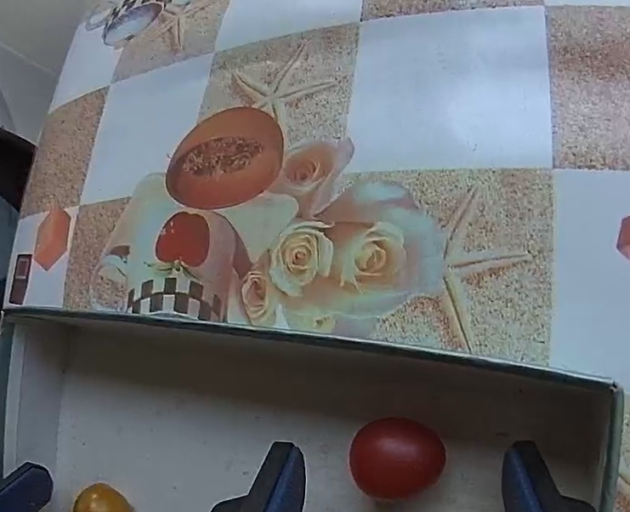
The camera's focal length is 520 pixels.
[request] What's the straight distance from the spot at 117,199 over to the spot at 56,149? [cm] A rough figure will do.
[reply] Straight line: 7 cm.
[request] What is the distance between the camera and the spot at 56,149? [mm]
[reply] 250 mm from the camera.
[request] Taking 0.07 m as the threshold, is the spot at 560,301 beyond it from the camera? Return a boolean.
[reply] True
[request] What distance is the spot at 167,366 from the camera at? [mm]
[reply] Somewhere near 176 mm.
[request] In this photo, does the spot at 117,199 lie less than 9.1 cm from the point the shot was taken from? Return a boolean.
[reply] False
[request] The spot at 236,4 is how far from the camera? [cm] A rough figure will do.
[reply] Depth: 21 cm.
